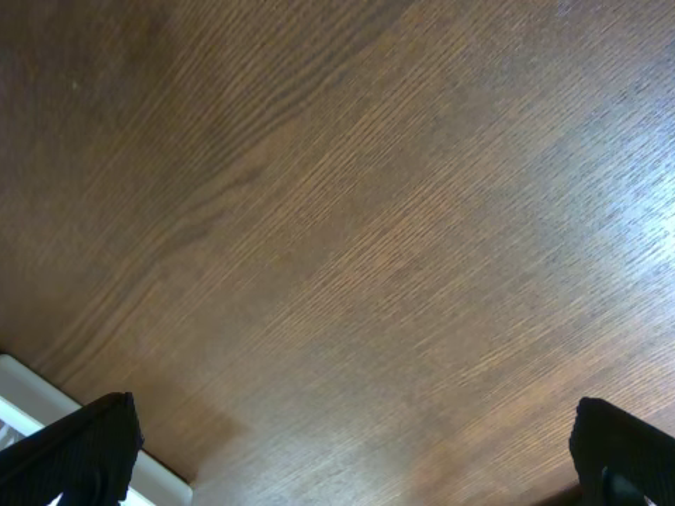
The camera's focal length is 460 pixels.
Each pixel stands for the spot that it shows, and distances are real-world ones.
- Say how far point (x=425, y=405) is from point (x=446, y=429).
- 2.6 centimeters
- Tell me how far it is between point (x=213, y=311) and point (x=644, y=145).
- 27.0 centimeters
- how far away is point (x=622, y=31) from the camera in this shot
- 21.0 centimeters
